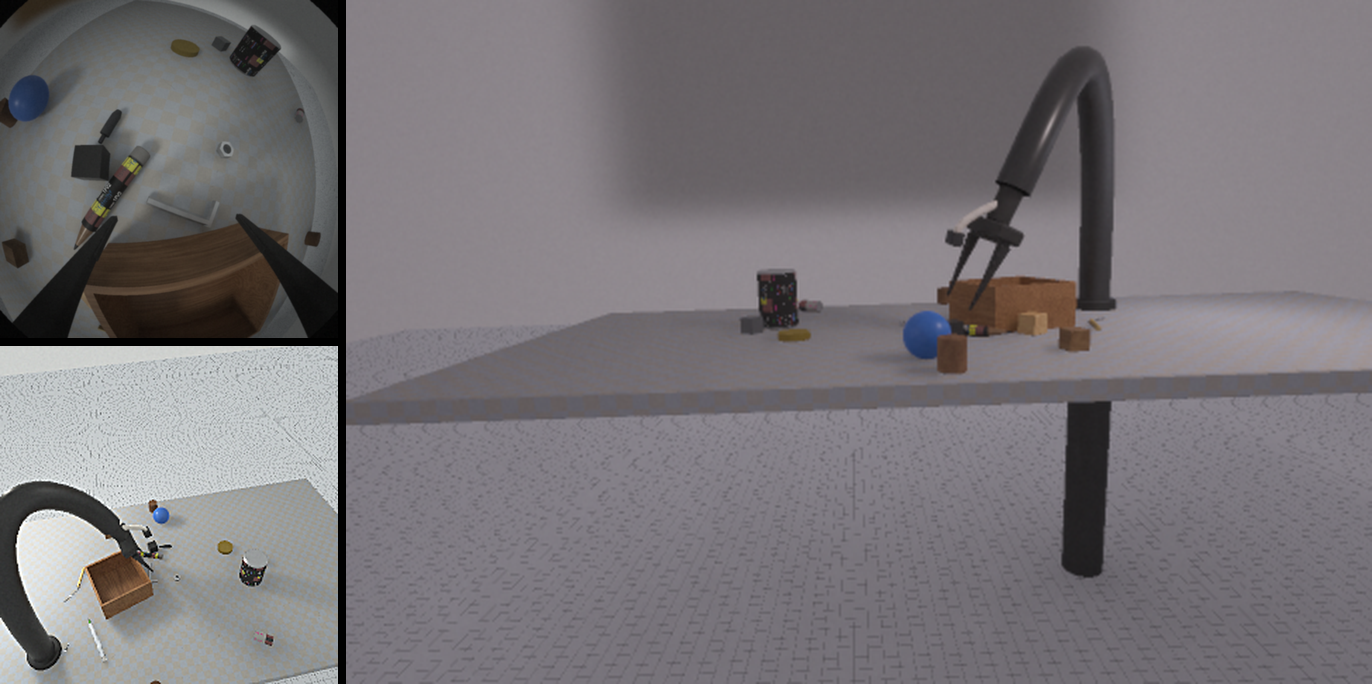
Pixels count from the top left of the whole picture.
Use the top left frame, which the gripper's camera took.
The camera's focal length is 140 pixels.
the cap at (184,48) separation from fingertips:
27.6 centimeters
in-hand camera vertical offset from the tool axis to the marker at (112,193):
Up by 0.9 centimeters
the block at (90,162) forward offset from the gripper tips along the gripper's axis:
2.4 centimeters
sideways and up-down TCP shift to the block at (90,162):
Left by 7.6 centimeters and up by 3.9 centimeters
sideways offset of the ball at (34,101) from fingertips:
Left by 17.1 centimeters
